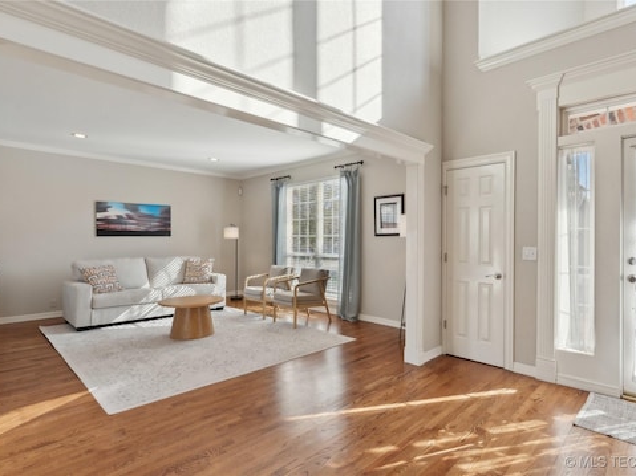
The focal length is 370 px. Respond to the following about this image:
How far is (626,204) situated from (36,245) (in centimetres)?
720

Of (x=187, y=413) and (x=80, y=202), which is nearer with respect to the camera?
(x=187, y=413)

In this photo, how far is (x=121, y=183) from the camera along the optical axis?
654 centimetres

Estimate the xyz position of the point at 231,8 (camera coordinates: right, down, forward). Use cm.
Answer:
(-52, -141, 234)

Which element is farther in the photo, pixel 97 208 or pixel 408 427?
pixel 97 208

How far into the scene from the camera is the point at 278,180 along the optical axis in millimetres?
7051

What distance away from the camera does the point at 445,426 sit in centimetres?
245

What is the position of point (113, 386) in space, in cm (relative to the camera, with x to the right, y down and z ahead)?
(-168, 123, 322)

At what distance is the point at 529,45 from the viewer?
324 centimetres

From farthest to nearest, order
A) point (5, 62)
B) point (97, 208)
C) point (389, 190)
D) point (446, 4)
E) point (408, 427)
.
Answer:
point (97, 208) → point (389, 190) → point (446, 4) → point (5, 62) → point (408, 427)

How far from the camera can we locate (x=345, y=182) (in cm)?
583

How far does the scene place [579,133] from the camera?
297 centimetres

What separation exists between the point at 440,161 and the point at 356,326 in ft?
8.39

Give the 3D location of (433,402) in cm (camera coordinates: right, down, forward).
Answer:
(89, 126, 280)

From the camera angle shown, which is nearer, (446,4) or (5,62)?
(5,62)

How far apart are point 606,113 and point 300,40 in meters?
2.53

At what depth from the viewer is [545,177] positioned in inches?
123

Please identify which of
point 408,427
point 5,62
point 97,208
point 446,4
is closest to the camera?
point 408,427

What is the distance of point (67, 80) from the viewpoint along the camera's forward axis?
331cm

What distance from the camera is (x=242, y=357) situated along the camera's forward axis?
12.7 ft

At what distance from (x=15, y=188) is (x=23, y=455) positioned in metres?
4.62

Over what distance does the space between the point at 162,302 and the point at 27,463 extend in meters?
2.57

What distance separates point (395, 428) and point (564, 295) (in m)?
1.93
